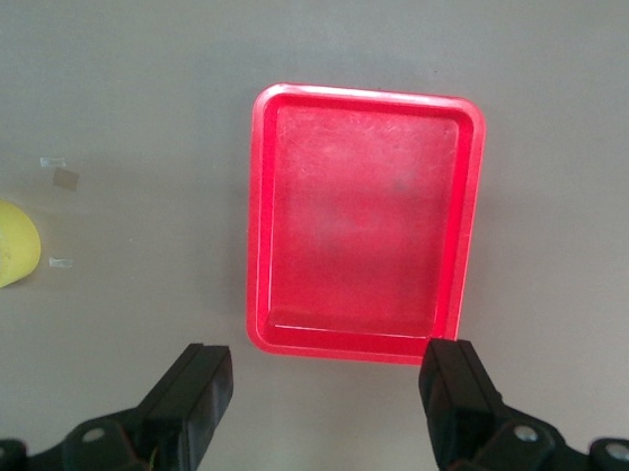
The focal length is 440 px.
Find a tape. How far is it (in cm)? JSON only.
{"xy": [11, 245], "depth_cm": 51.6}
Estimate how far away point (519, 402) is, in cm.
59.6
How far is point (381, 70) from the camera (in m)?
0.51
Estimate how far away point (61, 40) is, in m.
0.51
